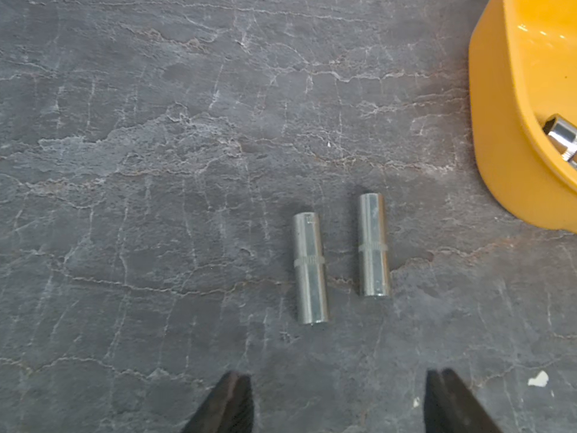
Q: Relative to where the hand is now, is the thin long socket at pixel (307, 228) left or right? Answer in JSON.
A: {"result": "left"}
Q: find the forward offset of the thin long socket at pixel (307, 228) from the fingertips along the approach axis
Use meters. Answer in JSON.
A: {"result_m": 0.095}
